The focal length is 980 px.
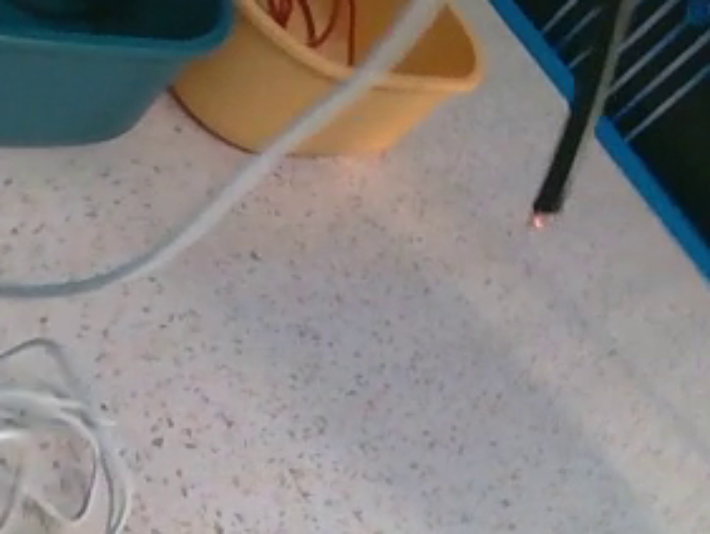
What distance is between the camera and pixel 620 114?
2.563 ft

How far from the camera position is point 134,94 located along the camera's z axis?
34.8 centimetres

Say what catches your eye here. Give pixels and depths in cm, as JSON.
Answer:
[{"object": "orange tray", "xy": [411, 44], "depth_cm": 52.4}]

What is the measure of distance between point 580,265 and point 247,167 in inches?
9.23

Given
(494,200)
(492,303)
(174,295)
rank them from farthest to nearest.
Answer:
(494,200), (492,303), (174,295)

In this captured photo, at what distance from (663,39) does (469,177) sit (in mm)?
277

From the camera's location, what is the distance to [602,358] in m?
0.531

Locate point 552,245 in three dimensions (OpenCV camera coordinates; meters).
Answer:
(0.112, -0.011, 0.576)

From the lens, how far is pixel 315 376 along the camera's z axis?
14.95 inches

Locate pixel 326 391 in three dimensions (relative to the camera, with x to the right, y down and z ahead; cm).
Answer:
(-1.1, 4.8, 37.7)

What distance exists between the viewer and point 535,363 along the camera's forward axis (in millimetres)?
484

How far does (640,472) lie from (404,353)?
5.81 inches

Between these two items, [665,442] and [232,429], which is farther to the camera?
[665,442]

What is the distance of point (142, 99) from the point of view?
35.6 cm

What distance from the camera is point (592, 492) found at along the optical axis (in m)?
0.448

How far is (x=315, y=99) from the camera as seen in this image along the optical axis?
41.3 cm

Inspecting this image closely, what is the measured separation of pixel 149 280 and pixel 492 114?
0.337 meters

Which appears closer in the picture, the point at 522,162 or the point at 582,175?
the point at 522,162
